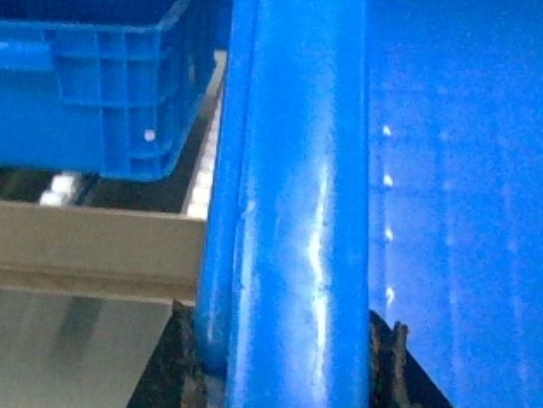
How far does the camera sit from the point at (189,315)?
about 8.6 centimetres
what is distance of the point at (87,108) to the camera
about 66.7 centimetres
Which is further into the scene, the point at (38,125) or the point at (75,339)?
the point at (75,339)
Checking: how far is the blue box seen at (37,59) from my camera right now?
about 62.5 centimetres
